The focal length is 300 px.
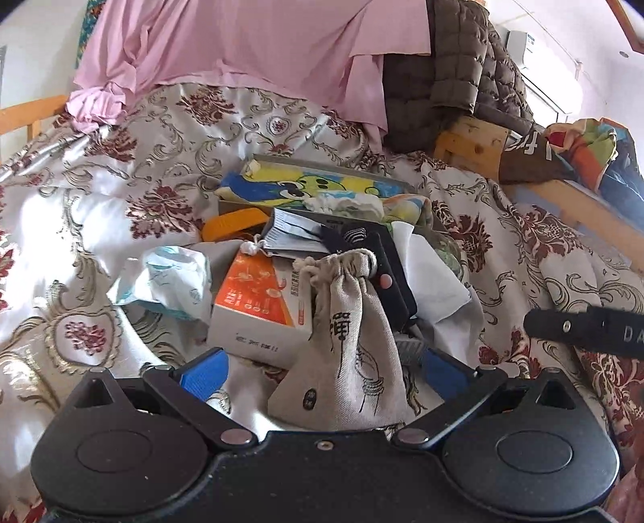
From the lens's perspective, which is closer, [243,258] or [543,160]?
[243,258]

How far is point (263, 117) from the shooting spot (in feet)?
2.162

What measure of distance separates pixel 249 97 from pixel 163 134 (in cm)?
27.4

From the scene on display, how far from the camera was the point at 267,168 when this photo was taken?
0.586 m

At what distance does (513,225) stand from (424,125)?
1.607 ft

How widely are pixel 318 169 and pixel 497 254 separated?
40.5 centimetres

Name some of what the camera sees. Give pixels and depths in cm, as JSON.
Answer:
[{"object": "crumpled light-blue wrapper", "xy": [168, 281], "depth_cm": 20.9}, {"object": "floral bedspread", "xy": [101, 225], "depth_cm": 26.3}, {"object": "beige drawstring pouch", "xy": [345, 346], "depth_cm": 18.9}, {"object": "orange-and-white box", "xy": [258, 306], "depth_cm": 22.2}, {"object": "pink sheet", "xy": [241, 52], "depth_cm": 80.4}, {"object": "brown quilted jacket", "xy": [454, 72], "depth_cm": 63.3}]

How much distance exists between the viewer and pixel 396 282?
0.241 metres

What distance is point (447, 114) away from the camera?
74.6cm

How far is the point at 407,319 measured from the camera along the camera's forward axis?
234 mm

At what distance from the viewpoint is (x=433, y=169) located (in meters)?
0.647

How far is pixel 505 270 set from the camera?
1.165 ft

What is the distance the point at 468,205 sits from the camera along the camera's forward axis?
0.545 m

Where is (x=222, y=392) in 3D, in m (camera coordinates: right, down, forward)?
(-0.070, 0.078, 0.185)

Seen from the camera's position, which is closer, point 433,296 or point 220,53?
point 433,296

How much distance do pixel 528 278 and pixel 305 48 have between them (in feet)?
3.440

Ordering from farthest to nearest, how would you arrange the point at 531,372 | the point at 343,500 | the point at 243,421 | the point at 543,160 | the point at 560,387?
1. the point at 543,160
2. the point at 531,372
3. the point at 243,421
4. the point at 560,387
5. the point at 343,500

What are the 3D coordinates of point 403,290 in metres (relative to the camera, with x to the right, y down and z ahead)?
(0.065, 0.011, 0.244)
